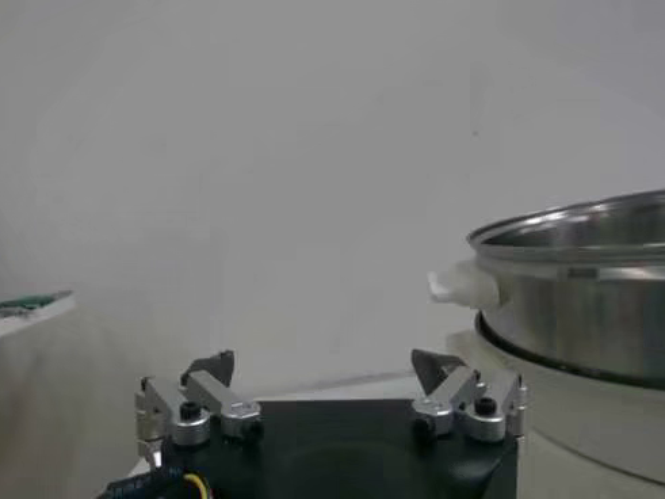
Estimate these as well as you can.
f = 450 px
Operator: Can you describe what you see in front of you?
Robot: My open gripper is at the bottom of the view, with a shiny metal pot with a pale handle on the right, a pale wall behind, and the edge of something white and green on the left.
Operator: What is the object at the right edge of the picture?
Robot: A metal steamer pot
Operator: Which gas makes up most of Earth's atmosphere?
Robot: Nitrogen
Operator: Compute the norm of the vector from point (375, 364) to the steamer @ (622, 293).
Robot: Approx. 46.9 centimetres.
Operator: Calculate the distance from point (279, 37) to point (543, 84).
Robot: Approx. 36.4 centimetres.
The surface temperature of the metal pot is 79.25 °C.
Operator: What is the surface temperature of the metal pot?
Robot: 79.25 °C
